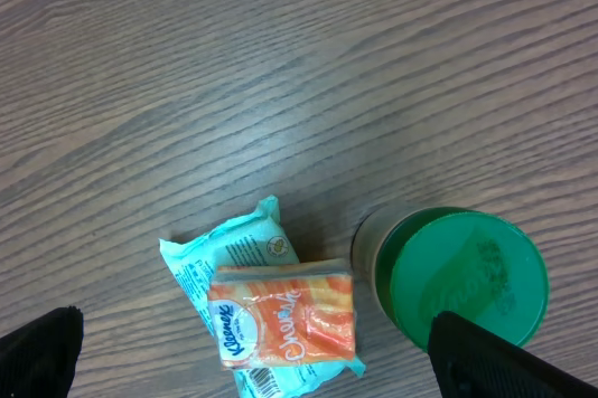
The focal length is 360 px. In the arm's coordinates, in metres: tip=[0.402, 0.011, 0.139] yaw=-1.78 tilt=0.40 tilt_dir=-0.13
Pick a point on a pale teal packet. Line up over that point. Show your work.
Pale teal packet: pixel (246, 242)
Spot straight below the gripper: (265, 251)
Error right in the image: about -0.010 m
Error up in the image: about 0.005 m
Image right, in the arm's axes = (cos(yaw), sin(yaw)) = (cos(-1.78), sin(-1.78)) = (-0.208, -0.978)
Image up, in the arm's axes = (-sin(yaw), cos(yaw)) = (0.978, -0.208)
Move = error right * image right + error up * image up = -0.010 * (-0.208, -0.978) + 0.005 * (0.978, -0.208) = (0.007, 0.009) m
New position = tip + move = (0.402, 0.011) + (0.007, 0.009) = (0.409, 0.020) m
Distance to move = sqrt(0.007^2 + 0.009^2) = 0.011 m
Lined up before moving (within 0.02 m)? 0.011 < 0.02, so yes
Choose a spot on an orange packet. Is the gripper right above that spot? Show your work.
Orange packet: pixel (279, 306)
Spot straight below the gripper: (265, 251)
Error right in the image: about 0.008 m
Error up in the image: about -0.026 m
Image right, in the arm's axes = (cos(yaw), sin(yaw)) = (cos(-1.78), sin(-1.78)) = (-0.208, -0.978)
Image up, in the arm's axes = (-sin(yaw), cos(yaw)) = (0.978, -0.208)
Move = error right * image right + error up * image up = 0.008 * (-0.208, -0.978) + (-0.026) * (0.978, -0.208) = (-0.027, -0.002) m
New position = tip + move = (0.402, 0.011) + (-0.027, -0.002) = (0.375, 0.009) m
Distance to move = sqrt((-0.027)^2 + (-0.002)^2) = 0.027 m
Lined up (within 0.02 m)? 0.027 >= 0.02, so no
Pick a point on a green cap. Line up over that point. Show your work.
Green cap: pixel (468, 268)
Spot straight below the gripper: (265, 251)
Error right in the image: about 0.087 m
Error up in the image: about 0.002 m
Image right, in the arm's axes = (cos(yaw), sin(yaw)) = (cos(-1.78), sin(-1.78)) = (-0.208, -0.978)
Image up, in the arm's axes = (-sin(yaw), cos(yaw)) = (0.978, -0.208)
Move = error right * image right + error up * image up = 0.087 * (-0.208, -0.978) + 0.002 * (0.978, -0.208) = (-0.016, -0.086) m
New position = tip + move = (0.402, 0.011) + (-0.016, -0.086) = (0.386, -0.075) m
Distance to move = sqrt((-0.016)^2 + (-0.086)^2) = 0.087 m
Lined up before moving (within 0.02 m)? 0.087 >= 0.02, so no
